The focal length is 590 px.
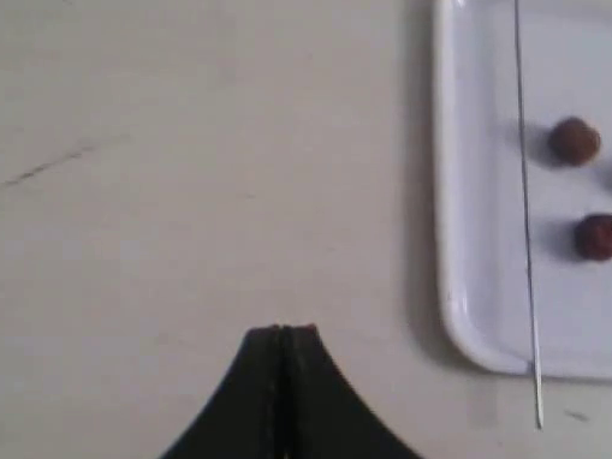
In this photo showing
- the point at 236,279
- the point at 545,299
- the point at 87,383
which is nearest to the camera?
the point at 87,383

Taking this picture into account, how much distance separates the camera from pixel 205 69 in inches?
13.22

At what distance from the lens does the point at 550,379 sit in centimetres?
31.9

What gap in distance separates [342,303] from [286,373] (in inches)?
8.32

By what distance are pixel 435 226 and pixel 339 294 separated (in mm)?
69

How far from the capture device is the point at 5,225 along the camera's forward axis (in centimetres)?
28.1

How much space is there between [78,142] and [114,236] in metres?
0.055

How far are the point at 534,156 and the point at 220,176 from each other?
189 millimetres

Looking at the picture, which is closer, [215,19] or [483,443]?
[483,443]

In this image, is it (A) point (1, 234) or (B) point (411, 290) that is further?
(B) point (411, 290)

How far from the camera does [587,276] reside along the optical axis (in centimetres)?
34.3

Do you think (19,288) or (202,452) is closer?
(202,452)

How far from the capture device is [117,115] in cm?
31.3

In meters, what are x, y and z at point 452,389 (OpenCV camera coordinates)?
(0.073, 0.080, 0.305)

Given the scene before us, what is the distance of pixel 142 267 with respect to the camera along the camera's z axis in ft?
0.949

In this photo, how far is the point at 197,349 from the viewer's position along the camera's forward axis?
0.283m

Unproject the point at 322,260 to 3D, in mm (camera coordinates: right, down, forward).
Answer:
(9, 16, 312)

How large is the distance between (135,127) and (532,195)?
0.229 meters

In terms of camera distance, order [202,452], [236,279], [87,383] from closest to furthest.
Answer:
1. [202,452]
2. [87,383]
3. [236,279]

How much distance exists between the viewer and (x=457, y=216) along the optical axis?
0.338m

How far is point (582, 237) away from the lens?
1.123 ft

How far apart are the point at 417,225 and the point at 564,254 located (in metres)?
0.085

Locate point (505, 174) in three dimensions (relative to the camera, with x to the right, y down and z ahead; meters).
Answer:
(0.116, -0.032, 0.355)
